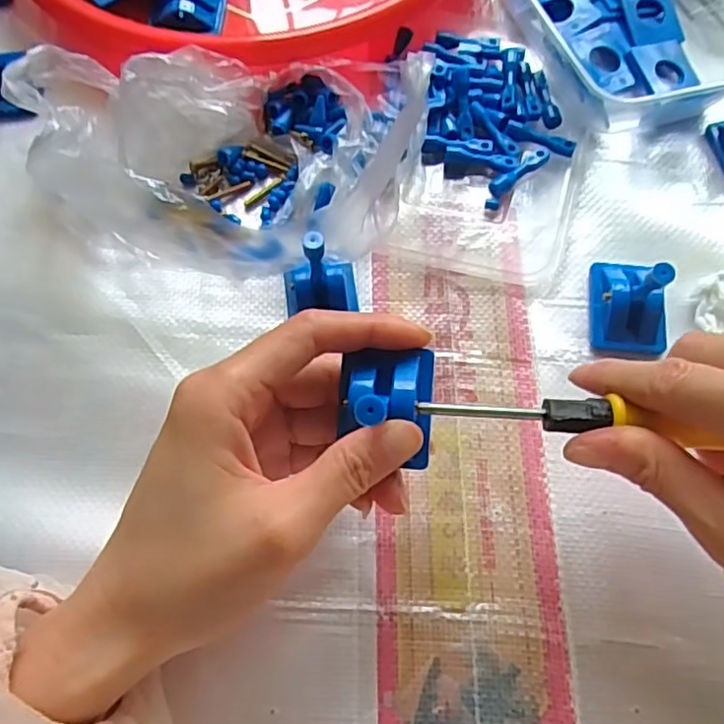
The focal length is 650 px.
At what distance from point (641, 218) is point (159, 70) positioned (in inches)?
9.91

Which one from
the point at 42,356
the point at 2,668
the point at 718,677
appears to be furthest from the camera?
the point at 42,356

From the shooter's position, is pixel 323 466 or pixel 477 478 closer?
pixel 323 466

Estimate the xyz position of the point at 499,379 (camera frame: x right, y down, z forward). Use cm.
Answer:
(6.4, 0.8, 29.8)

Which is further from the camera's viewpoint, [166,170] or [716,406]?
[166,170]

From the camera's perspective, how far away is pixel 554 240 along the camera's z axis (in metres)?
0.33

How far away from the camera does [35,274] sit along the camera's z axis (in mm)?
321

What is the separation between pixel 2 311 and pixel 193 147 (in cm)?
12.6

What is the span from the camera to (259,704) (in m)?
0.24

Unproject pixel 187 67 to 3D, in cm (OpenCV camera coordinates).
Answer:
(-8.9, -15.0, 33.0)

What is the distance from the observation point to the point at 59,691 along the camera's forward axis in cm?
19.3

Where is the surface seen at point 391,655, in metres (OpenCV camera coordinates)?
(0.012, 0.115, 0.252)

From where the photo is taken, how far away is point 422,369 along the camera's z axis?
0.763 feet

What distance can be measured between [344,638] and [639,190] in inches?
10.40

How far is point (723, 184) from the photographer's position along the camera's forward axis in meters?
0.34

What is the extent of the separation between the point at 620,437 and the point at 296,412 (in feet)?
0.38

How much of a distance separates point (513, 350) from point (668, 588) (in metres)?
0.12

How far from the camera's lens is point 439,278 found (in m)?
0.32

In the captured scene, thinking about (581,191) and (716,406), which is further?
(581,191)

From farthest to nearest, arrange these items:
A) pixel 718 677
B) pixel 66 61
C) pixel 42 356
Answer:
pixel 66 61
pixel 42 356
pixel 718 677

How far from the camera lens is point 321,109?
0.35 metres

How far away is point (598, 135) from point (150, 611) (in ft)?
1.04

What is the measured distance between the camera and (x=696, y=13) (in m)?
0.38
